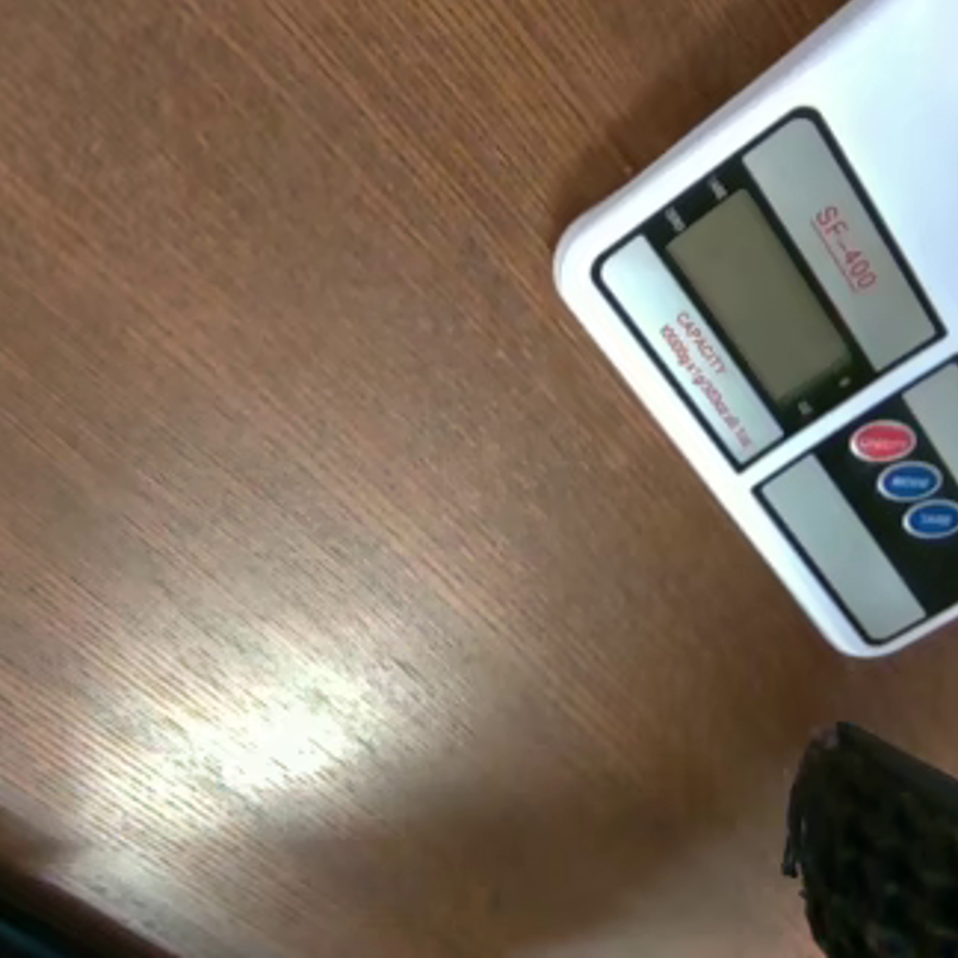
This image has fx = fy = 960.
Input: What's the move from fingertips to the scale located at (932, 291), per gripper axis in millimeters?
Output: 129 right, 6 up, 135 forward
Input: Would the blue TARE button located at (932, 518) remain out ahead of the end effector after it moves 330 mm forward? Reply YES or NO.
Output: NO.
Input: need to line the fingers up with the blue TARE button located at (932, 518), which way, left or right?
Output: right
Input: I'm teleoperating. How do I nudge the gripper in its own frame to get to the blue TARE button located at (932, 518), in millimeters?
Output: 145 right, 55 down, 136 forward
